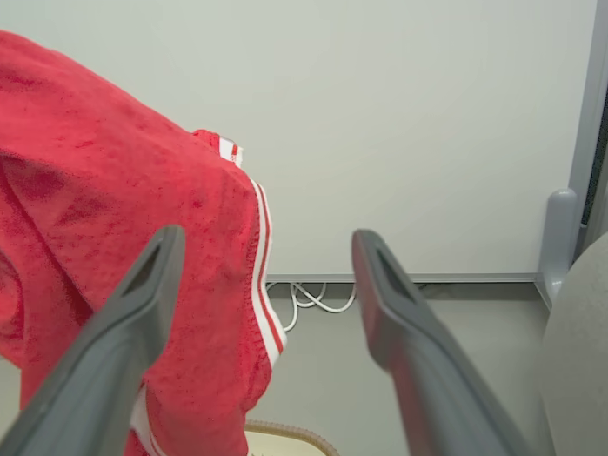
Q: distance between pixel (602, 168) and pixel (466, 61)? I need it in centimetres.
27.1cm.

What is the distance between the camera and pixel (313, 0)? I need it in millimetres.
578mm.

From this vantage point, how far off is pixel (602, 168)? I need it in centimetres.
65.9cm.

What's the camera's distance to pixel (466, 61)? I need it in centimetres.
59.6cm.

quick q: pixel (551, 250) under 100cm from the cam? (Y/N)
Y.

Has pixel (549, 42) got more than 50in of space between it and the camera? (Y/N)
N.

